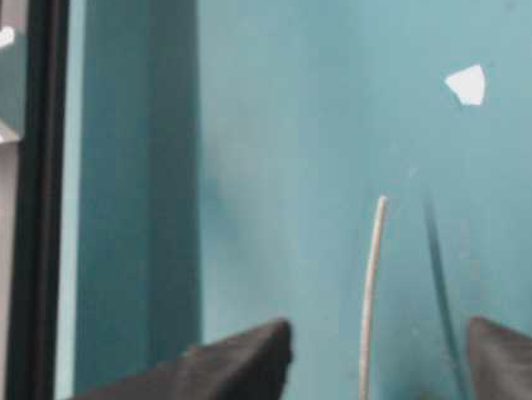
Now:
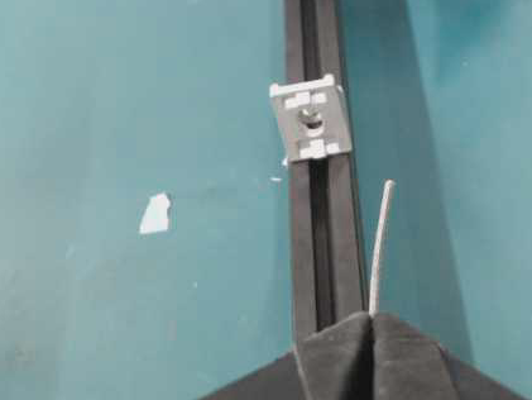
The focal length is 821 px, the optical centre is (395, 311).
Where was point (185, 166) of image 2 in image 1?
out of view
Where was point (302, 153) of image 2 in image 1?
out of view
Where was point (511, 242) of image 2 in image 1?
[274, 238]
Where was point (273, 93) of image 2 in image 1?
out of view
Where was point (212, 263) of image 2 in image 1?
out of view
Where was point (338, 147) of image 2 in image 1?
[0, 136]
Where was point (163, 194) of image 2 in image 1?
out of view
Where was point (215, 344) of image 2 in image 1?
out of view
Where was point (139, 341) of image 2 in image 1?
out of view
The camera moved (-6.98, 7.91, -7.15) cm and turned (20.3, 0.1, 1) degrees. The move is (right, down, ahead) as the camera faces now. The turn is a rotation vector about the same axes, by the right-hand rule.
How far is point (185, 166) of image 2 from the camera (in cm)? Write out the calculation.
In image 1: out of view, so can't triangulate
Depth by eye ~ 31.8 cm
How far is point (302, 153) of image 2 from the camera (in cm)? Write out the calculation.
In image 1: out of view, so can't triangulate
Depth by eye ~ 25.4 cm
